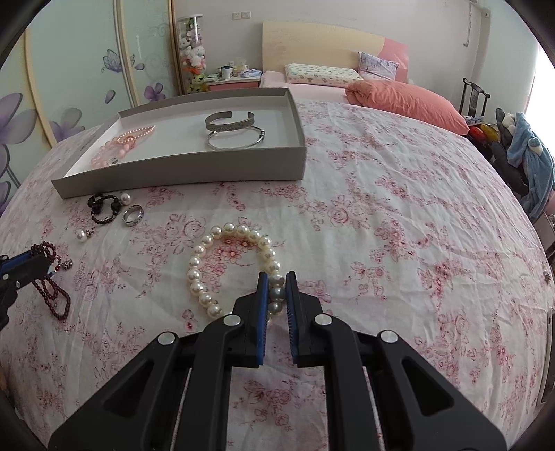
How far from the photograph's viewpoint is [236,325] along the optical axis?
0.247ft

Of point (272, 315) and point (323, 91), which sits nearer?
point (272, 315)

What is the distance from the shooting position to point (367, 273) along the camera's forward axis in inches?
5.22

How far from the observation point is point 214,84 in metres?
1.538

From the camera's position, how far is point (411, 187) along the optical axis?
0.193 meters

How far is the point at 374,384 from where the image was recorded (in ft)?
0.183

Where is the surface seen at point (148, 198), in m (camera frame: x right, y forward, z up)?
(-0.123, 0.178, 0.026)

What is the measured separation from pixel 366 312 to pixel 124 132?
0.432m

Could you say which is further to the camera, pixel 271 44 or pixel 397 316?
pixel 271 44

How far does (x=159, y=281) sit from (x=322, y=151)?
0.205m

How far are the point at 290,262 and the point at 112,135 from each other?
39.1 centimetres

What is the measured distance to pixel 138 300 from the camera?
0.116 meters

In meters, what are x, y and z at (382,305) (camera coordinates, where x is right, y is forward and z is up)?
(0.067, 0.117, -0.051)

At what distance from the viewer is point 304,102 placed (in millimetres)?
340

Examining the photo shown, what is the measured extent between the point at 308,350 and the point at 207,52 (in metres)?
2.376

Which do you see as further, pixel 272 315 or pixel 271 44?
pixel 271 44

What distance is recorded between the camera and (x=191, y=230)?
154mm
